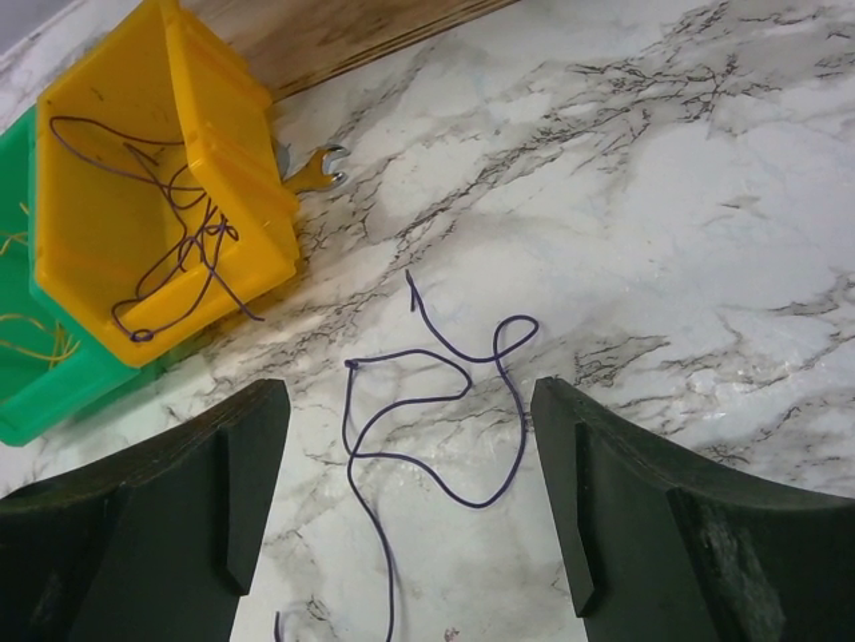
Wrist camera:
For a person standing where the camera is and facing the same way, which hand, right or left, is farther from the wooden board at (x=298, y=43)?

right

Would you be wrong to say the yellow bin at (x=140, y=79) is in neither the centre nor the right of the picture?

no

